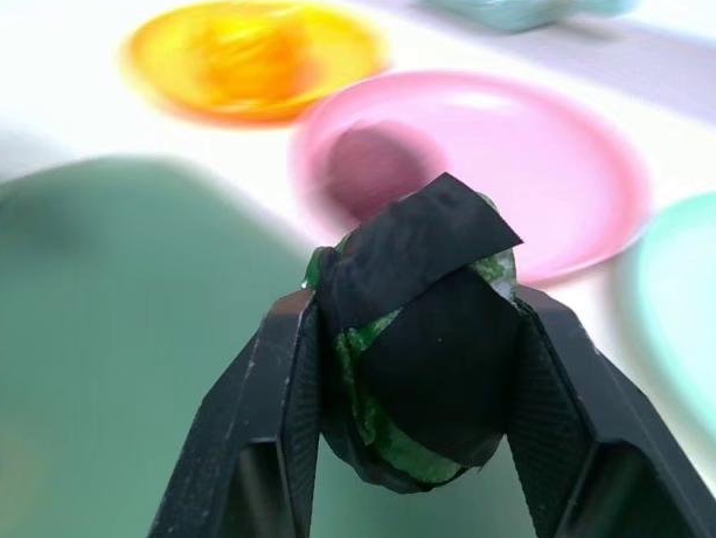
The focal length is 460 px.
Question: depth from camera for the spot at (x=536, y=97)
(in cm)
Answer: Approx. 32.0 cm.

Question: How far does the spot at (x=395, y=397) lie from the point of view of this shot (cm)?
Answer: Approx. 7.3 cm.

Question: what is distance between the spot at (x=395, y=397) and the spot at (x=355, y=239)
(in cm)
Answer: Approx. 2.9 cm.

